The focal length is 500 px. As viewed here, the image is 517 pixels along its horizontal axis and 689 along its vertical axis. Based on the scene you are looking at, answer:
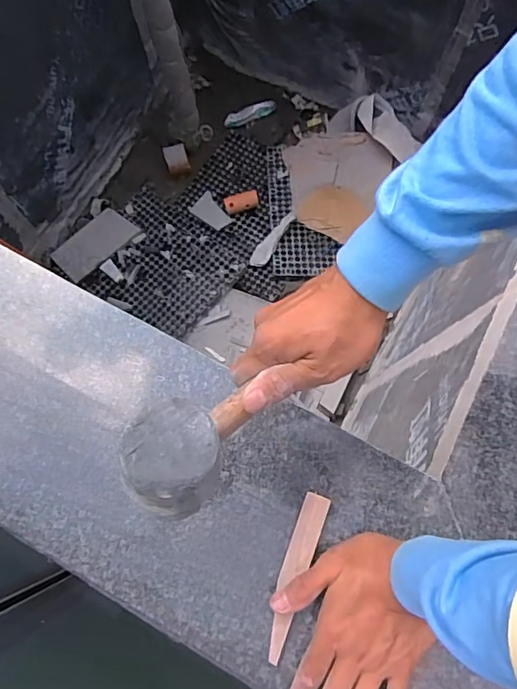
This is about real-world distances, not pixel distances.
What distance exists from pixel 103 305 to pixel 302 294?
238 mm

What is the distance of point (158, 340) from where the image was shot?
0.482 meters

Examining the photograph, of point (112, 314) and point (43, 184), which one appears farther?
point (43, 184)

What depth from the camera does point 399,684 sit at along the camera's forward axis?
38.8cm

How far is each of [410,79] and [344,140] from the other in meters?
0.271

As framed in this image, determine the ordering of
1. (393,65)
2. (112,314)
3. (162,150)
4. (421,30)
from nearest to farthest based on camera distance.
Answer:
(112,314) < (421,30) < (393,65) < (162,150)

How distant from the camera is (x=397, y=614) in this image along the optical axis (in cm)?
38.4

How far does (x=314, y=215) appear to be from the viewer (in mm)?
1698

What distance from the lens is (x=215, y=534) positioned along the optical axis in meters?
0.437

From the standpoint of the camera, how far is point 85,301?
1.618ft

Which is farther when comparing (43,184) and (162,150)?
(162,150)

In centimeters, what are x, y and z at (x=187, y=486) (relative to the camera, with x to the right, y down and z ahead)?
(-4.0, 7.9, 27.7)

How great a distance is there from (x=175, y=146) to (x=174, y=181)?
136 millimetres

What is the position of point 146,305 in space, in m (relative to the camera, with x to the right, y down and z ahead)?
(-0.365, -0.127, 1.622)

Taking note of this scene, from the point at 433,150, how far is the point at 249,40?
179.4 centimetres

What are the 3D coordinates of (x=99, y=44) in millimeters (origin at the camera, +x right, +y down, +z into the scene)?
(-473, -894, 1479)

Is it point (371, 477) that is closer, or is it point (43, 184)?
point (371, 477)

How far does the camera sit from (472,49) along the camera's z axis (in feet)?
4.465

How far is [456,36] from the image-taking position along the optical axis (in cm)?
135.4

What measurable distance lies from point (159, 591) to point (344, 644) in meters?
0.158

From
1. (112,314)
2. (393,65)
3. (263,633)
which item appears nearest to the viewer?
(263,633)

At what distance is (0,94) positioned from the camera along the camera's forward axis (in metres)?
1.236

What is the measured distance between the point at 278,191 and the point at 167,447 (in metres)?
1.584
